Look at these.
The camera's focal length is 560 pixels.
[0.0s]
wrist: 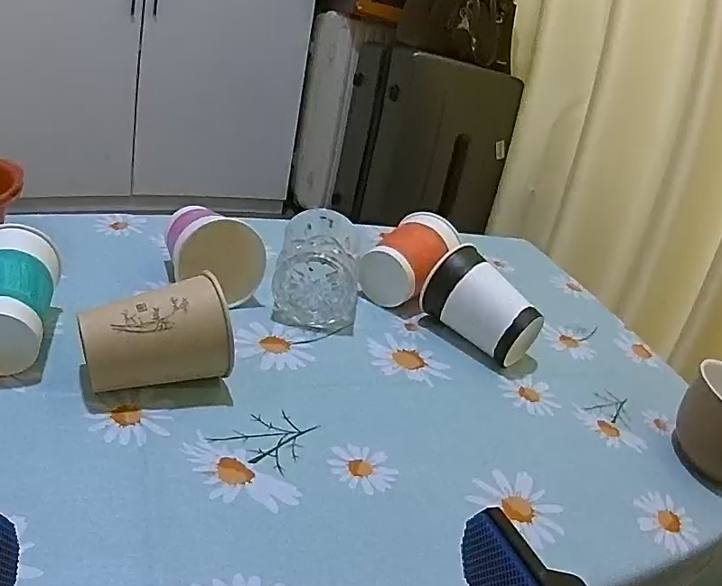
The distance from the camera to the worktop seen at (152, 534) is 9 in.
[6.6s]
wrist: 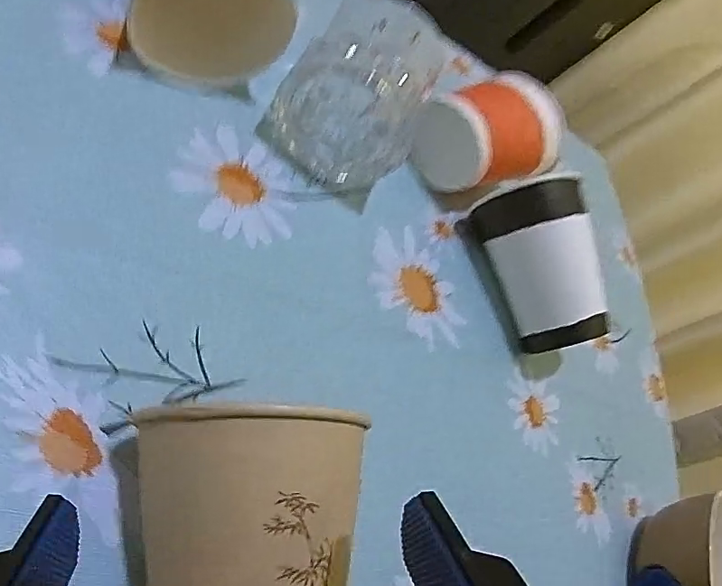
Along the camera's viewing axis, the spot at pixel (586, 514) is 13 in out.
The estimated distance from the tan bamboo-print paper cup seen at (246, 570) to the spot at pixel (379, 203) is 9 in.
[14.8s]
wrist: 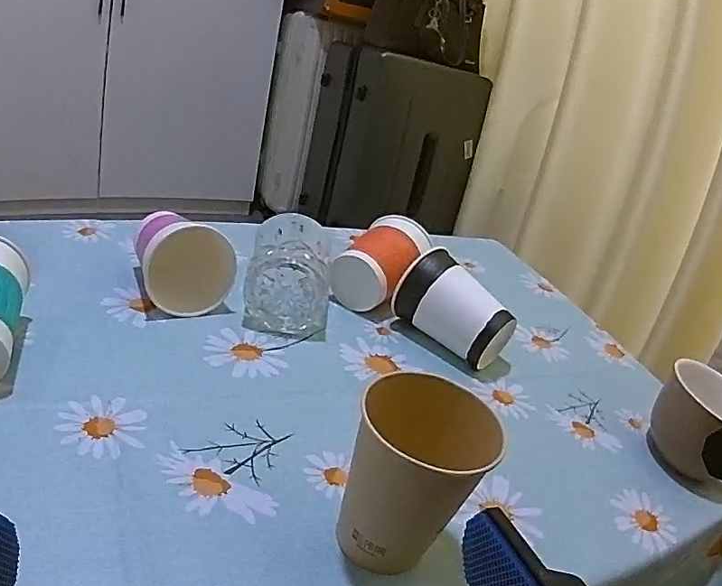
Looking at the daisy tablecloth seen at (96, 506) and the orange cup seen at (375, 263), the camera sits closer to the daisy tablecloth.
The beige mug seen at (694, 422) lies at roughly 15 in from the camera.
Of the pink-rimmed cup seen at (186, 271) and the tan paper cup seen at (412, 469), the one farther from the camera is the pink-rimmed cup.
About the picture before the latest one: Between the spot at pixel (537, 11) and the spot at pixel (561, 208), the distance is 38 in.
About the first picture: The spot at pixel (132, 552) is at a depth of 9 in.
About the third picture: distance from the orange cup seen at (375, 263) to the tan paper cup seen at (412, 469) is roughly 11 in
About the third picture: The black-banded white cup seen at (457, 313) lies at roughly 18 in from the camera.
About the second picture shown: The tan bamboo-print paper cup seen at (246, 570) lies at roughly 5 in from the camera.
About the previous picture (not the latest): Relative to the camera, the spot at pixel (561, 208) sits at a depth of 12 in.
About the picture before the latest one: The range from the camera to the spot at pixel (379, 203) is 12 in.
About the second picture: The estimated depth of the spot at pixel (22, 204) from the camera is 7 in.
